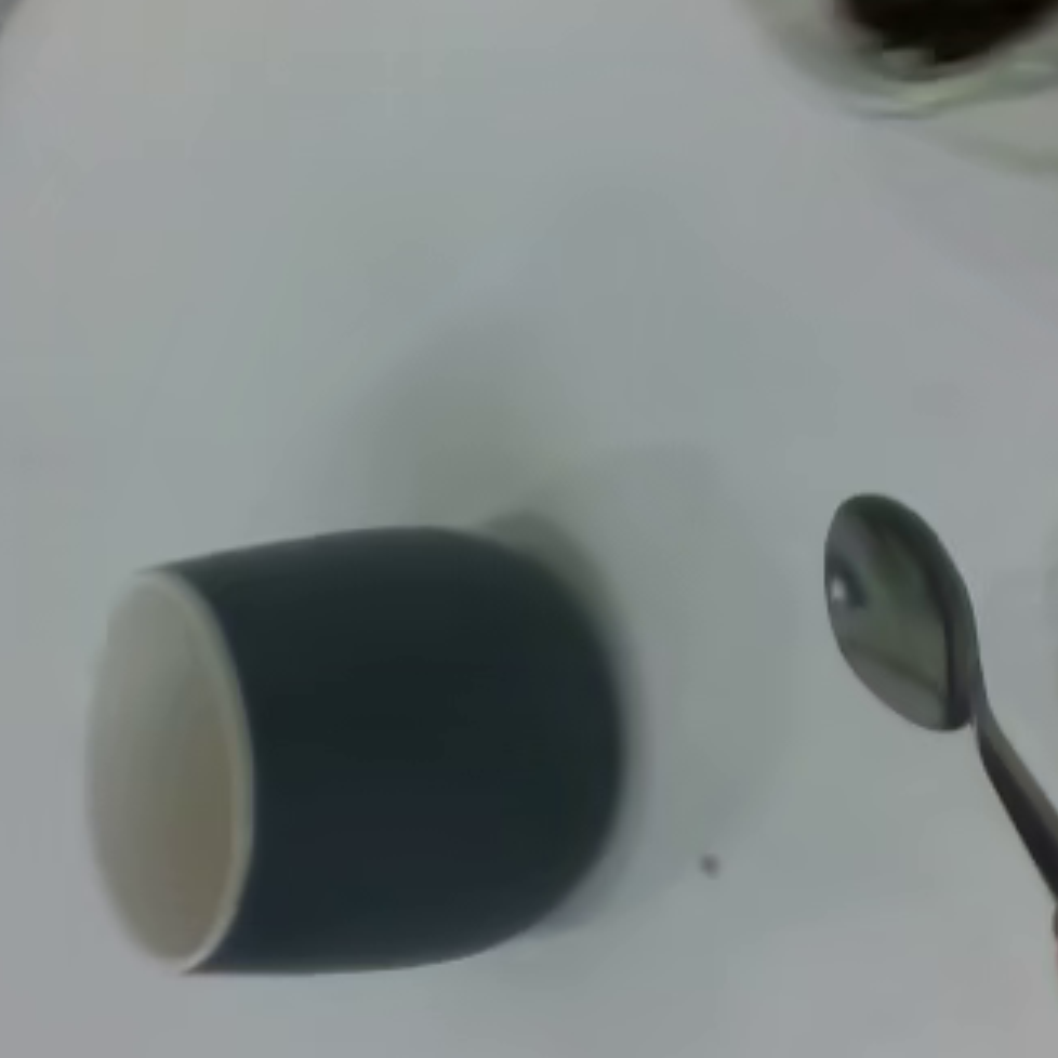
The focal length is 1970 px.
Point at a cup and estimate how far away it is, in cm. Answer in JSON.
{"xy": [361, 731], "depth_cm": 36.6}
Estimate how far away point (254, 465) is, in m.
0.537
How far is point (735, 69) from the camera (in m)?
0.376
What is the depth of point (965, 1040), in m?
0.338
